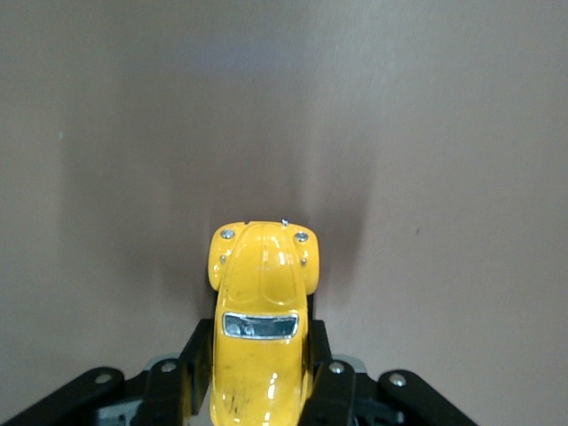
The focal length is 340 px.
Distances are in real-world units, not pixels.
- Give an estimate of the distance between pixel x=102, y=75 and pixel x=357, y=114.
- About 4.4 in
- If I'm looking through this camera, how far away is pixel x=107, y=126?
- About 5.9 in
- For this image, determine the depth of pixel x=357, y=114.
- About 6.0 in
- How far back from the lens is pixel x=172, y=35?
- About 5.8 in
